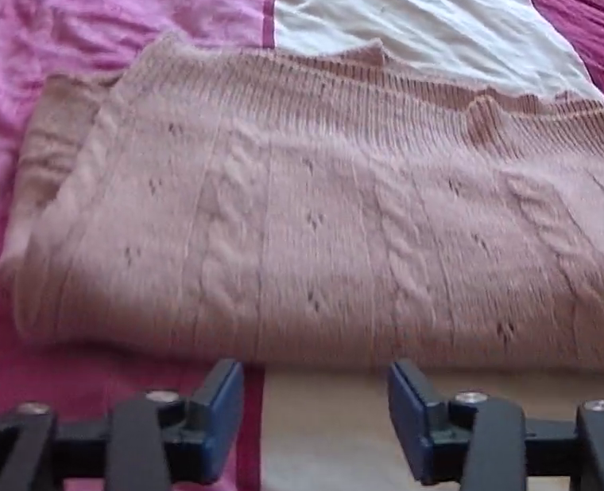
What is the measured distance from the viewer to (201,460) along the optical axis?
0.314ft

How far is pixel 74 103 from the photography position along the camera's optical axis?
0.306 metres

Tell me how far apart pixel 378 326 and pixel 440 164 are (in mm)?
130

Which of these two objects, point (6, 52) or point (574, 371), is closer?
point (574, 371)

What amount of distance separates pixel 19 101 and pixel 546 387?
1.081 feet

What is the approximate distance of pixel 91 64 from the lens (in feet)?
1.222

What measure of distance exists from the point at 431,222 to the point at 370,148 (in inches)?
2.88

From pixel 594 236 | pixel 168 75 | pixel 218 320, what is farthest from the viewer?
pixel 168 75

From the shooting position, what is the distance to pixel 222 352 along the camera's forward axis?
22.1cm

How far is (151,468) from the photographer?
0.077 metres

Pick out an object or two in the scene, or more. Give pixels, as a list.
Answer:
- dusty-pink cable-knit sweater (385, 215)

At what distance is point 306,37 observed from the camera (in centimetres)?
43.4

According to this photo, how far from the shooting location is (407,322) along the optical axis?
9.13 inches

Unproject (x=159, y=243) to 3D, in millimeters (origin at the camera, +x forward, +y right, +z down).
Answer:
(239, -59, -1)

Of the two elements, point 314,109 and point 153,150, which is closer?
point 153,150

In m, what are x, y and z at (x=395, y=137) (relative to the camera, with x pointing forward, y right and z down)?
(0.350, 0.056, -0.065)

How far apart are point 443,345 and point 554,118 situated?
0.809 feet

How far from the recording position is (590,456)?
7.9 centimetres
